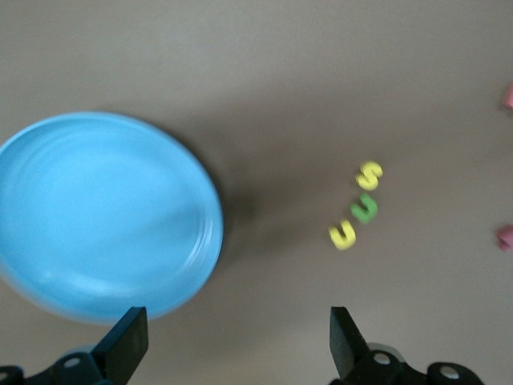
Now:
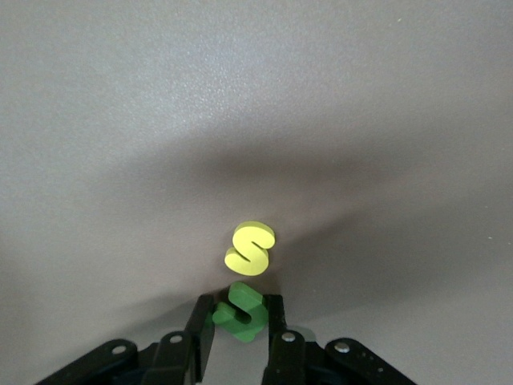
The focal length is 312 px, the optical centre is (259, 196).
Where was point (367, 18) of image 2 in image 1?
[433, 67]
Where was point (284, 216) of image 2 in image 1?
[384, 160]
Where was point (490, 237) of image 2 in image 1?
[474, 171]
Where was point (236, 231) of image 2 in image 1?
[364, 167]
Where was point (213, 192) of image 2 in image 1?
[353, 148]
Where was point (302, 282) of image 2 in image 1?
[387, 193]
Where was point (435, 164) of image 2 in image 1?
[454, 136]
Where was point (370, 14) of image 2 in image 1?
[435, 65]
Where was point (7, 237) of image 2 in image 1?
[251, 170]
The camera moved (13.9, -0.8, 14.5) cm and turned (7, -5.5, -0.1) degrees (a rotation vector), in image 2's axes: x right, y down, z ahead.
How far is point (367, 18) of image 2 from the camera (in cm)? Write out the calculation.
In image 1: (433, 67)
Lens distortion: small
Corrected for the turn = (433, 67) rotated by (-7, 5.5, 0.1) degrees = (466, 104)
Shift in x = 466 - 367 = 99 px
Pixels from centre = 466 - 259 = 207 px
Depth = (focal length * move right - pixels from centre * move ahead) / shift = (312 * 13.9 - 207 * 14.5) / 99 = (4336.8 - 3001.5) / 99 = 1335.3 / 99 = 13.5 cm
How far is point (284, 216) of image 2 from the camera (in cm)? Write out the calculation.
In image 1: (384, 160)
Lens distortion: small
Corrected for the turn = (384, 160) rotated by (-7, 5.5, 0.1) degrees = (419, 198)
Shift in x = 419 - 284 = 135 px
Pixels from centre = 419 - 259 = 160 px
Depth = (focal length * move right - pixels from centre * move ahead) / shift = (312 * 13.9 - 160 * 14.5) / 135 = (4336.8 - 2320) / 135 = 2016.8 / 135 = 14.9 cm
